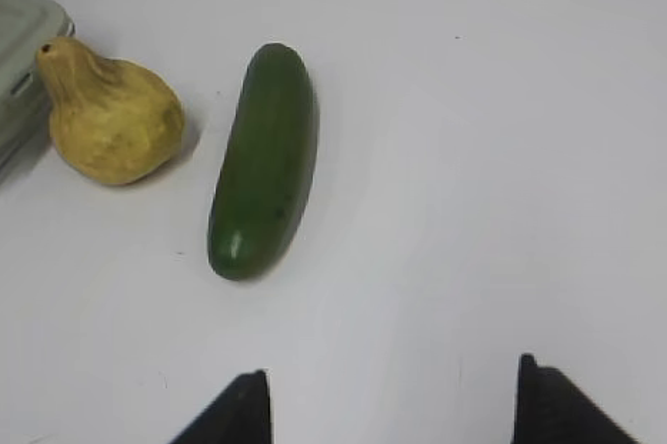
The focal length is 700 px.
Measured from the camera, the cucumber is 0.402 m away.
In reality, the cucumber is 0.053 m wide.
